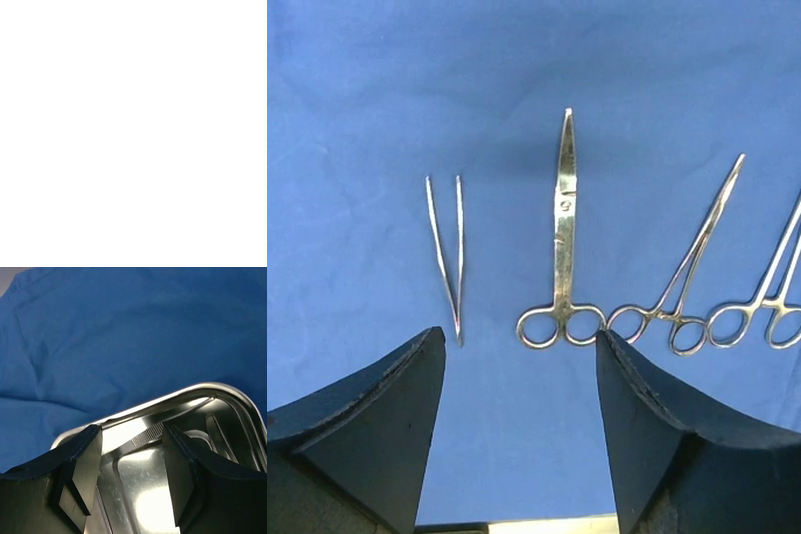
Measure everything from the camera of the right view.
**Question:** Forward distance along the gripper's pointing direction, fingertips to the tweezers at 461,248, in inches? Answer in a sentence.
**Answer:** The tweezers at 461,248 lies ahead of the gripper tips, along the gripper axis, by 3.4in.

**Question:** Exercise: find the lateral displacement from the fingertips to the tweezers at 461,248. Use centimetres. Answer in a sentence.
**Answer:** The sideways correction needed to align the end effector with the tweezers at 461,248 is 3.7cm left.

